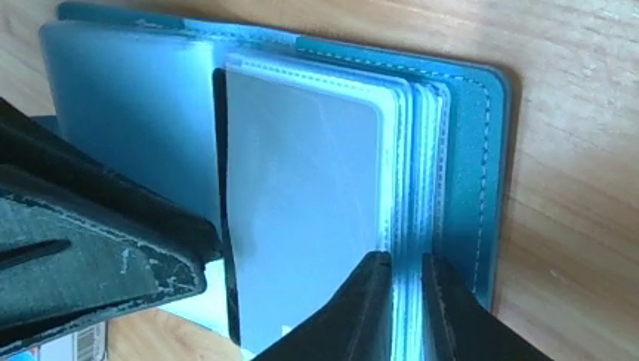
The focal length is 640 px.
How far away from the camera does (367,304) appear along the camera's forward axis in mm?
108

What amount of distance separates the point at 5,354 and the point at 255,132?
3.47 inches

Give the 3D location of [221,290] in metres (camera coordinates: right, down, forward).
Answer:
(-0.029, 0.033, 0.197)

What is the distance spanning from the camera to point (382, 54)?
14.6cm

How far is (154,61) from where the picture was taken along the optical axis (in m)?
0.185

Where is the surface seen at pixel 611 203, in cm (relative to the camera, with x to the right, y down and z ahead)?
(5.7, 0.4, 11.8)

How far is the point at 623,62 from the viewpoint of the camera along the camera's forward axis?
0.358 feet

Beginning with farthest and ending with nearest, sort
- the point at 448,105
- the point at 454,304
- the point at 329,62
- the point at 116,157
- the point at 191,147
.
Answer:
the point at 116,157, the point at 191,147, the point at 329,62, the point at 448,105, the point at 454,304

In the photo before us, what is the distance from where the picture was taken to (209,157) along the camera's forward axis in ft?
0.601

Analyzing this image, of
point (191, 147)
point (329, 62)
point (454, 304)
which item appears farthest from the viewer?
point (191, 147)

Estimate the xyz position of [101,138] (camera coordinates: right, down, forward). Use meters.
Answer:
(-0.068, -0.013, 0.214)

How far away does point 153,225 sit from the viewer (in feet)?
0.613

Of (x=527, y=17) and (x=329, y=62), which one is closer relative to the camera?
(x=527, y=17)

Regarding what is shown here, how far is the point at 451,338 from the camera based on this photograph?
0.090m

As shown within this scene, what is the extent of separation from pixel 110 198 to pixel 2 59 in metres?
0.144

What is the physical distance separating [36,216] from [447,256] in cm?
10.5

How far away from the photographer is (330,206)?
15.6 cm

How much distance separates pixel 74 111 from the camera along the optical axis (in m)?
0.217

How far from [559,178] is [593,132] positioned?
0.041ft

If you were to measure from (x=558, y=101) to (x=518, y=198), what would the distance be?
24 mm

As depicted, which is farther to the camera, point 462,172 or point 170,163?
point 170,163

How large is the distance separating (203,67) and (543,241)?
0.324 ft

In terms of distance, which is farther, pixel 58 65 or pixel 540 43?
pixel 58 65
